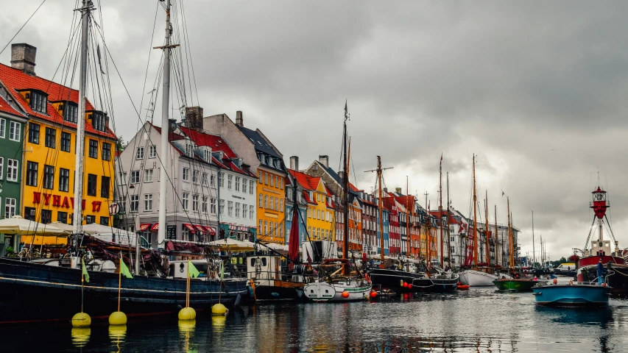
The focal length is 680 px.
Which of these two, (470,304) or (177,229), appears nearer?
(470,304)

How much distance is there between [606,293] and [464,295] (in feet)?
89.3

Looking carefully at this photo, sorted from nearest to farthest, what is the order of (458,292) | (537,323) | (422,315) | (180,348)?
(180,348), (537,323), (422,315), (458,292)

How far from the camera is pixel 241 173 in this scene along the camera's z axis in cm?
7588

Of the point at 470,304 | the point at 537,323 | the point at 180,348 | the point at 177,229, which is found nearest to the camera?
the point at 180,348

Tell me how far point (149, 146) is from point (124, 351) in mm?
48345

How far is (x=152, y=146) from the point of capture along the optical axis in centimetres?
6650

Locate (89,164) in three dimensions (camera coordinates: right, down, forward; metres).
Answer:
(-18.69, -1.01, 56.53)

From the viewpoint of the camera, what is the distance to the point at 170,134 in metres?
67.8

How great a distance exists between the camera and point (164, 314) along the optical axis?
110 feet

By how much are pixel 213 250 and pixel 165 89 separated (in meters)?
10.4

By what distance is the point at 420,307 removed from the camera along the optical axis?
148ft

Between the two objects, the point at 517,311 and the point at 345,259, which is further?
the point at 345,259

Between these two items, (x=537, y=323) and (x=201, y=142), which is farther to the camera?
(x=201, y=142)

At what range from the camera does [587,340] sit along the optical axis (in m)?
22.9

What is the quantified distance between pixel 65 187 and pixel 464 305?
31.7 meters

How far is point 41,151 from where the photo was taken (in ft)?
170

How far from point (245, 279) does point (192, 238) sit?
2533 cm

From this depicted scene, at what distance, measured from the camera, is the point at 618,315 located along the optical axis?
113ft

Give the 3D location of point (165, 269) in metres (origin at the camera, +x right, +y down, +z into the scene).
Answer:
(-7.86, 4.92, 35.88)

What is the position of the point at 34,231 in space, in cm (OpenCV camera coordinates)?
(-1366, 268, 3316)

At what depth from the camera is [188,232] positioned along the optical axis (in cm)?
6569

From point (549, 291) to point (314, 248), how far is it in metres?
30.1
